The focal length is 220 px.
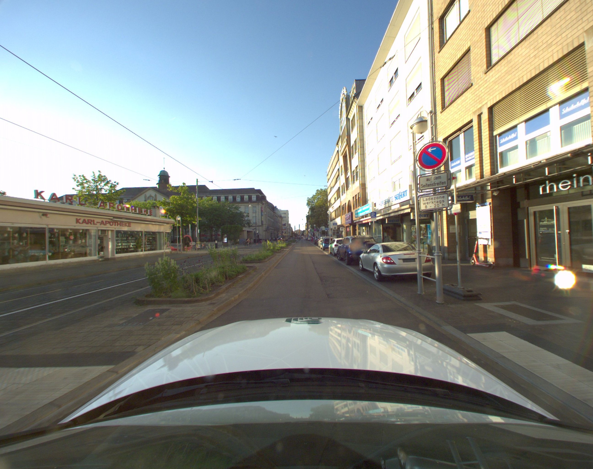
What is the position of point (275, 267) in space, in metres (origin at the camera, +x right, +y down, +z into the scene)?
(-1.31, 1.79, 11.72)

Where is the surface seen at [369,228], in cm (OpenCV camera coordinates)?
(758, -53, 2446)

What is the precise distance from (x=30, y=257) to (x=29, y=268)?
65cm

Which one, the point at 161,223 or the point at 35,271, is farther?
the point at 161,223

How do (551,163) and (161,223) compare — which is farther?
(161,223)

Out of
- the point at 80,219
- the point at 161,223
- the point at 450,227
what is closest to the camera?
the point at 450,227

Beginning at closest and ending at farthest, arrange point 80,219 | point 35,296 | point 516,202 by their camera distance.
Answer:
point 35,296 → point 516,202 → point 80,219

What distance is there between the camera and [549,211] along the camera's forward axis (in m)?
8.77

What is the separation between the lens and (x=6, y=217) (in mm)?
11839

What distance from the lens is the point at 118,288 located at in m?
7.42

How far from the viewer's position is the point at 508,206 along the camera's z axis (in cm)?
875

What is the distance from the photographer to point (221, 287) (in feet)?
20.5

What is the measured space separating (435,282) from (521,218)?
5207mm

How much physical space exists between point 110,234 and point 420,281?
74.9 feet

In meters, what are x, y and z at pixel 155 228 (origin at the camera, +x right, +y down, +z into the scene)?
(-15.60, -0.45, 23.83)

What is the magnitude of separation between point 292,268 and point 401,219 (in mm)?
9825

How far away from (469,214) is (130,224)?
84.7ft

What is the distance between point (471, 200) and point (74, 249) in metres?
24.3

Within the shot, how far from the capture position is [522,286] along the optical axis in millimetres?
5817

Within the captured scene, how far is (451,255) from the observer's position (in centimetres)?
1146

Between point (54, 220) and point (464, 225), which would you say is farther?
point (54, 220)

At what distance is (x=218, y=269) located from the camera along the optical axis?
7453mm

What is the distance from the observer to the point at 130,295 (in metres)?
6.36
